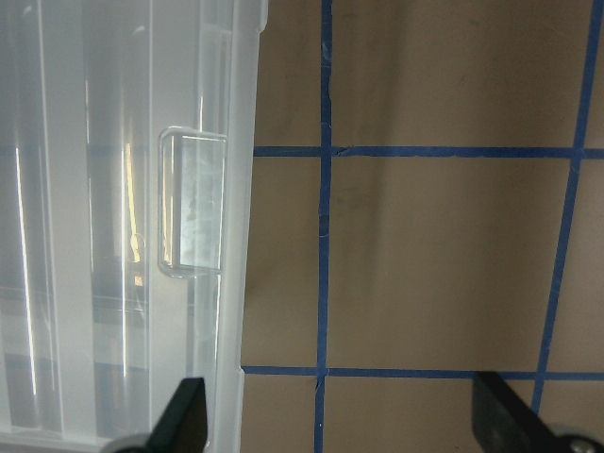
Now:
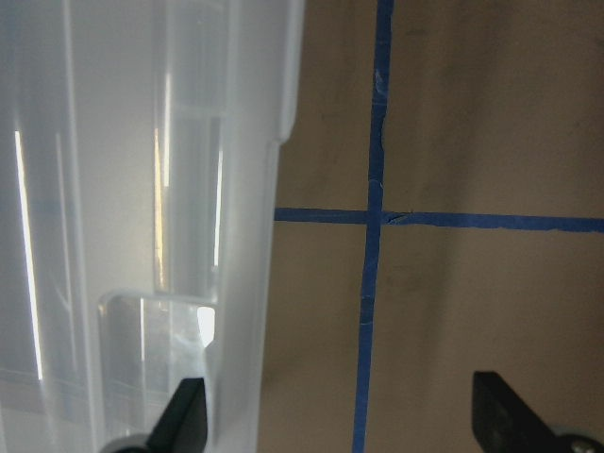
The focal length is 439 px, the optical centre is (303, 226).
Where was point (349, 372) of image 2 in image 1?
[312, 277]
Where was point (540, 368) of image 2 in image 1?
[454, 265]
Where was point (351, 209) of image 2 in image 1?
[309, 145]
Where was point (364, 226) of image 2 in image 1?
[319, 158]
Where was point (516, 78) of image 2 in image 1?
[419, 47]
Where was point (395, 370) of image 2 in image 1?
[347, 273]
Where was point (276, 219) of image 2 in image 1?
[254, 155]
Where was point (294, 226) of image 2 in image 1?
[268, 160]
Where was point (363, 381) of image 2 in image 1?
[323, 284]
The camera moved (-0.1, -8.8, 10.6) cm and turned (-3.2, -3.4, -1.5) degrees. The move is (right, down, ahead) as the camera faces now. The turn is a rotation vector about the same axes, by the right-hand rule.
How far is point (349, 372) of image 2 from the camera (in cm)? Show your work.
In image 1: (312, 277)
Lens distortion: small
Corrected for the turn = (312, 277) rotated by (3.2, 3.4, 1.5) degrees = (337, 253)
Disparity in y = 253 - 372 = -119 px
Pixels from centre = 253 - 226 = 27 px
Depth = (focal length * move down - pixels from centre * move ahead) / disparity = (439 * (-8.8) - 27 * 10.6) / (-119) = (-3863.2 - 286.2) / (-119) = -4149.4 / (-119) = 34.9 cm
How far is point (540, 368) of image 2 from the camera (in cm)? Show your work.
In image 1: (454, 265)
Lens distortion: small
Corrected for the turn = (454, 265) rotated by (3.2, 3.4, 1.5) degrees = (482, 245)
Disparity in y = 245 - 368 = -123 px
Pixels from centre = 245 - 226 = 19 px
Depth = (focal length * move down - pixels from centre * move ahead) / disparity = (439 * (-8.8) - 19 * 10.6) / (-123) = (-3863.2 - 201.4) / (-123) = -4064.6 / (-123) = 33.0 cm
